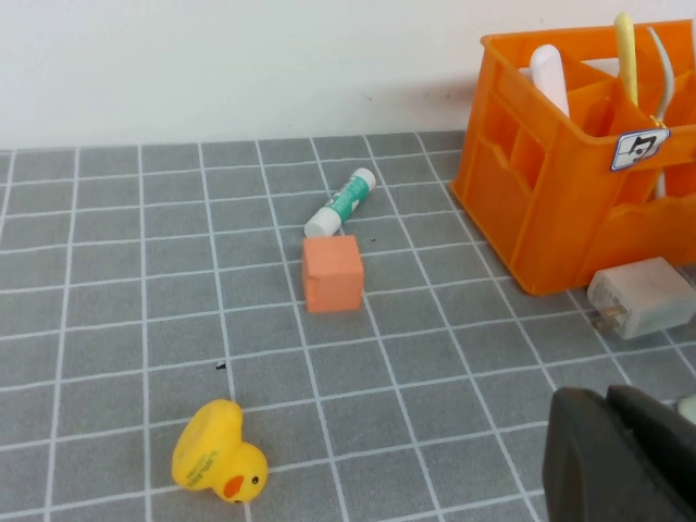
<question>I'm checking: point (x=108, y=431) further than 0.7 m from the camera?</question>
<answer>No.</answer>
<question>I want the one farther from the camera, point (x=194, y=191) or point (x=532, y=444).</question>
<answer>Point (x=194, y=191).</answer>
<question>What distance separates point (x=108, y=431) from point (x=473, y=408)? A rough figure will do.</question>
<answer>0.22 m.</answer>
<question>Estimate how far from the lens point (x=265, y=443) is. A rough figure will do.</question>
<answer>0.39 m.</answer>
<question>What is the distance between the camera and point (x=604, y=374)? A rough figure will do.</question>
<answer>0.44 m.</answer>
